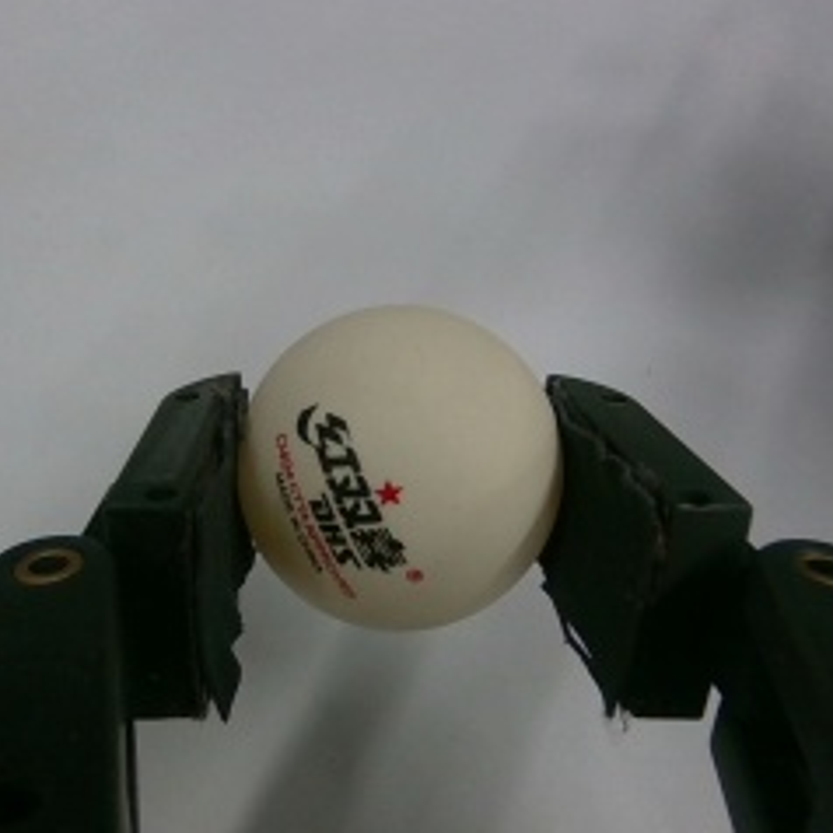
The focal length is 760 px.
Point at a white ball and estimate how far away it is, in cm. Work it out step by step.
Pixel: (400, 435)
Endpoints: (399, 309), (399, 628)
Size in pixels = 628 − 309 = 319 px
True size ≈ 3.0 cm
Distance from the camera = focal length × true size ÷ size in pixels = 760 × 3.0 ÷ 319 = 7.1 cm
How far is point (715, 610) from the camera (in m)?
0.069
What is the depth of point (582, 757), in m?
0.132
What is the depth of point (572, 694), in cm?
13.8
